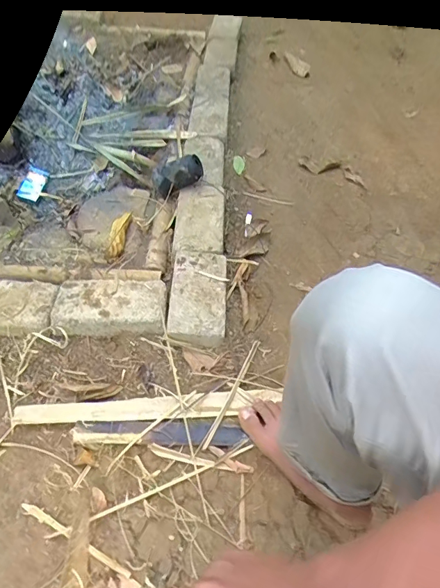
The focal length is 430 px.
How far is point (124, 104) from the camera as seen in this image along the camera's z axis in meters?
1.55

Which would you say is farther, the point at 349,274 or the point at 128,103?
the point at 128,103

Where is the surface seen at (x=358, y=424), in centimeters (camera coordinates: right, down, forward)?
(10.8, 10.1, 33.8)

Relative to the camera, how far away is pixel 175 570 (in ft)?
2.04

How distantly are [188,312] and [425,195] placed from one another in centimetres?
74.0

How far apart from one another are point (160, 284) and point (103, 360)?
17.9cm

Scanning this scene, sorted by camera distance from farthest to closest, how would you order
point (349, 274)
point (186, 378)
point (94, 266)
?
1. point (94, 266)
2. point (186, 378)
3. point (349, 274)

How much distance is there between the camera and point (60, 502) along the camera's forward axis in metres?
0.68

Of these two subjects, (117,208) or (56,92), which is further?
(56,92)

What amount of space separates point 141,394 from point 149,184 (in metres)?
0.61

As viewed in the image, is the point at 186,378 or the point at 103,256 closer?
the point at 186,378

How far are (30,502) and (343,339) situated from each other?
60.6cm

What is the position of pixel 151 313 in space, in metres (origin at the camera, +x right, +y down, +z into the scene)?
(-0.129, 0.037, 0.817)

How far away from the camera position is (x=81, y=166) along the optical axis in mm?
1272

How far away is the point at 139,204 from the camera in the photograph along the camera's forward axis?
41.44 inches

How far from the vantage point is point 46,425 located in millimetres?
753

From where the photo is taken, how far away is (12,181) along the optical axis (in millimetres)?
1208

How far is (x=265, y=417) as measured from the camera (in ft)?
2.39

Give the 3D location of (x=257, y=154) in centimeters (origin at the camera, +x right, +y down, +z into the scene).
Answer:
(11.6, -43.0, 133.7)

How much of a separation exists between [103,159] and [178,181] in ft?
1.11

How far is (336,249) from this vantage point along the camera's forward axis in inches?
41.25

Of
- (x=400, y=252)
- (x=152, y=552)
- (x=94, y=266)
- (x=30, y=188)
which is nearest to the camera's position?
(x=152, y=552)

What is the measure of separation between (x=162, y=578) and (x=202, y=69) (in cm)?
159.6
